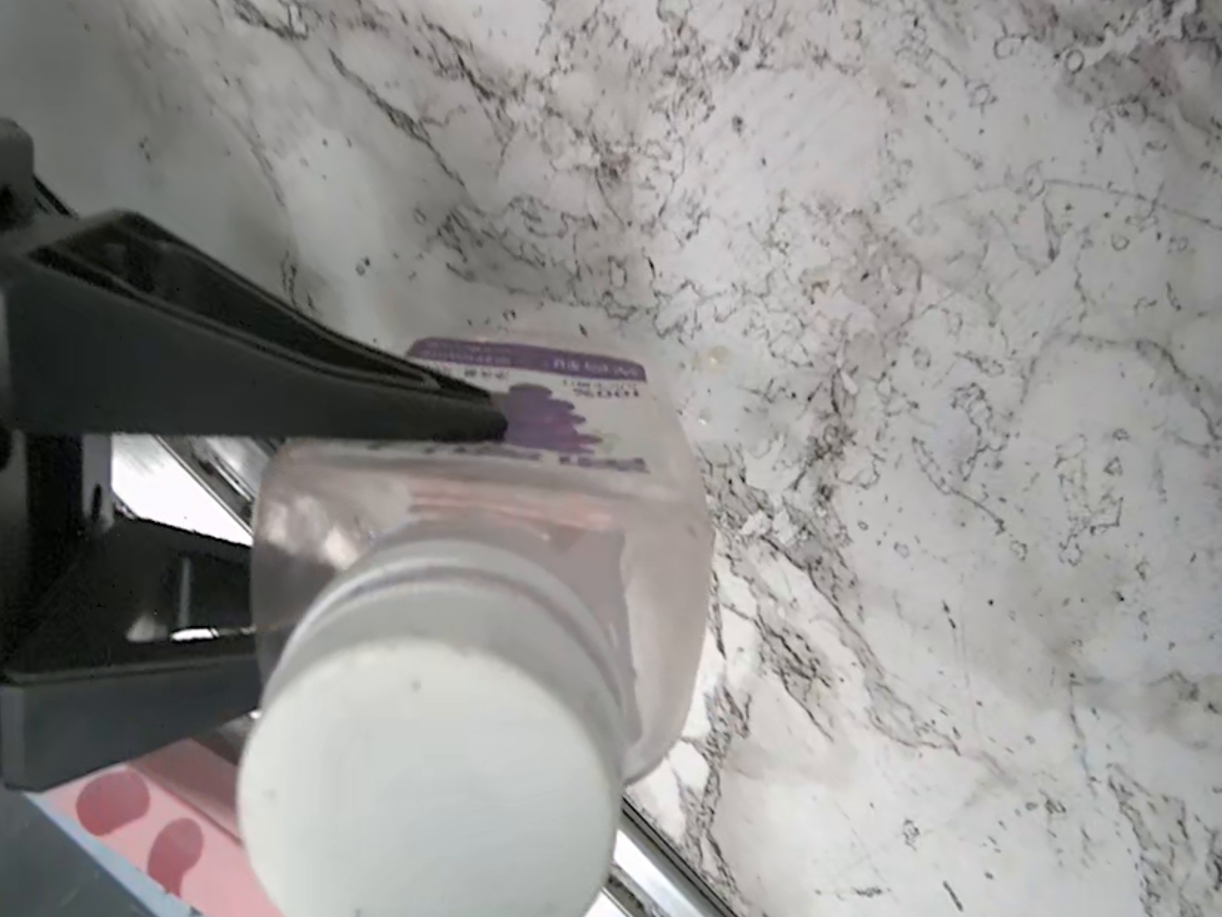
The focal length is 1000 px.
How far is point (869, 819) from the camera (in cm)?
32.4
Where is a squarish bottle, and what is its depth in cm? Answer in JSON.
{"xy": [478, 583], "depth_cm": 10.5}
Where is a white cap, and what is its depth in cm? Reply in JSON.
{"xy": [427, 787], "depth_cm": 10.7}
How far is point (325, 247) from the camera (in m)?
0.28
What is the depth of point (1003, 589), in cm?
30.8
